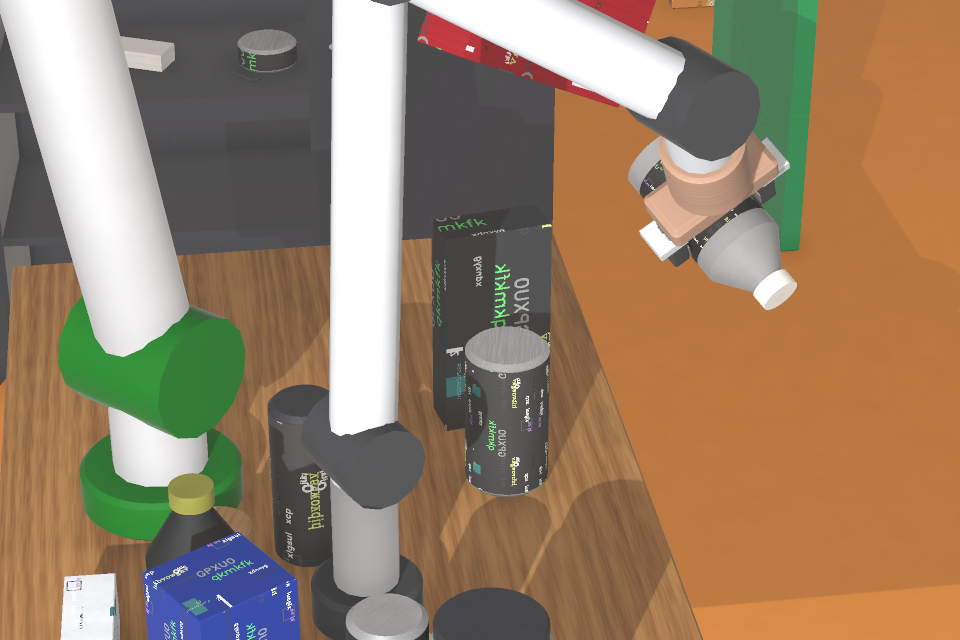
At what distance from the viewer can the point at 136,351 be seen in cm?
172.8

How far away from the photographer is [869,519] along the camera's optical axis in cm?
314.6

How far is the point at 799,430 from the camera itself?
3338 millimetres

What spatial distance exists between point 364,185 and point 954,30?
10.768ft

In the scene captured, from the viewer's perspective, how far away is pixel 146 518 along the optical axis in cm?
177.7

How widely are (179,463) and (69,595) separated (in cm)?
17.1

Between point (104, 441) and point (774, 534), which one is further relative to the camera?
point (774, 534)

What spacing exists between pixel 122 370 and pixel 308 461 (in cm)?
15.6

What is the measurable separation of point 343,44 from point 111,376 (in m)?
0.392

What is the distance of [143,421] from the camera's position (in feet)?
5.776

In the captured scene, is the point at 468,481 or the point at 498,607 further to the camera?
the point at 468,481

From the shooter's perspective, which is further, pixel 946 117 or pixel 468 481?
pixel 946 117

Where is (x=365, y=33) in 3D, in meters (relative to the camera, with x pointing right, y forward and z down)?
(-0.072, 1.465, -0.179)

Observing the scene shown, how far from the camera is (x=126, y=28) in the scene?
349.9 cm

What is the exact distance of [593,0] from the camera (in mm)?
2028

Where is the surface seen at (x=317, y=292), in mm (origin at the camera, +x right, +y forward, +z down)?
(-148, 2130, -25)

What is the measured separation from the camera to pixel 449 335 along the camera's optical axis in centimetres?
188.2

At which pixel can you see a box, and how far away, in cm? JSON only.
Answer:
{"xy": [484, 290], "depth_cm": 187.2}
